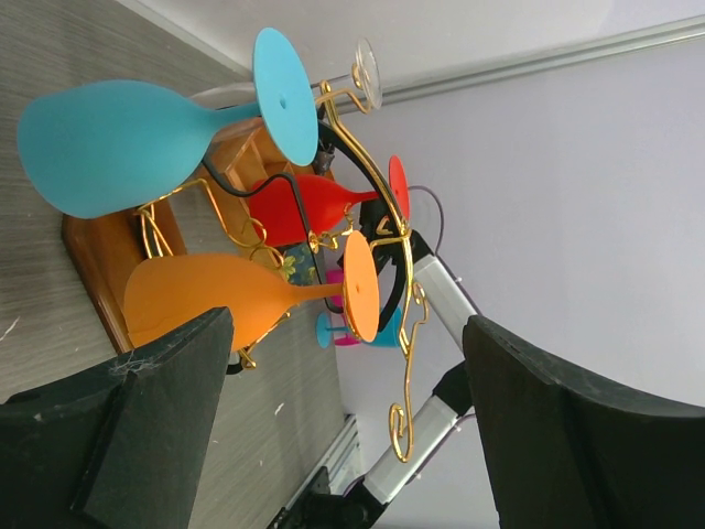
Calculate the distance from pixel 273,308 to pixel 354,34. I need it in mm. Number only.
542
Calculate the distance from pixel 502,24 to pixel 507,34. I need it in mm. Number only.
46
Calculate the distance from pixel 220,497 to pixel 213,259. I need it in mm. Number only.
387
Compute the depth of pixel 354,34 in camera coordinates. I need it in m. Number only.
0.673
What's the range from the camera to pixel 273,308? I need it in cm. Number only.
30.4
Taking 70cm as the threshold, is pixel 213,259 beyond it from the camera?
no
